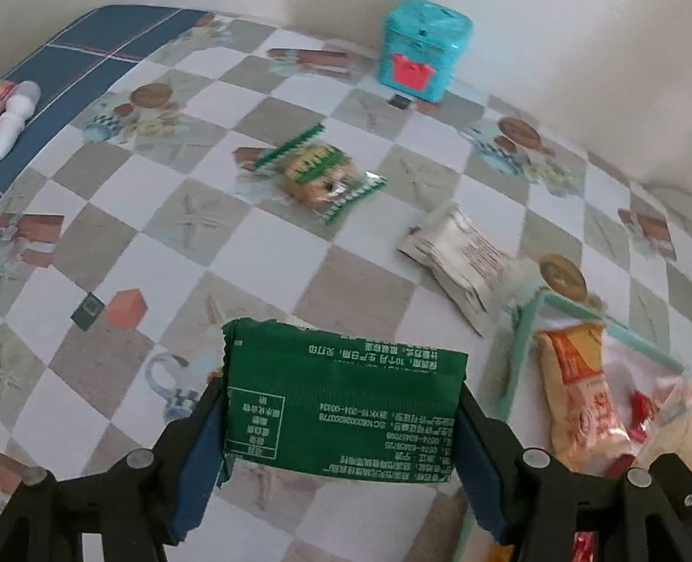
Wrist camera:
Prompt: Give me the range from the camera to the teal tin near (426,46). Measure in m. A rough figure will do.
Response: 0.30 m.

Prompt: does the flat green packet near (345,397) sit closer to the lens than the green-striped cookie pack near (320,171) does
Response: Yes.

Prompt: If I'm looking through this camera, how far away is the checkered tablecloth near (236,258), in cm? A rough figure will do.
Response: 26 cm.

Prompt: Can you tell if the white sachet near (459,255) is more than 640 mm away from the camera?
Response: No.

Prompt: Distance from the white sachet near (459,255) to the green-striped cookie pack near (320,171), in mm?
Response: 118 mm.

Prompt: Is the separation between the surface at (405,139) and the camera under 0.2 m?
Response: No.

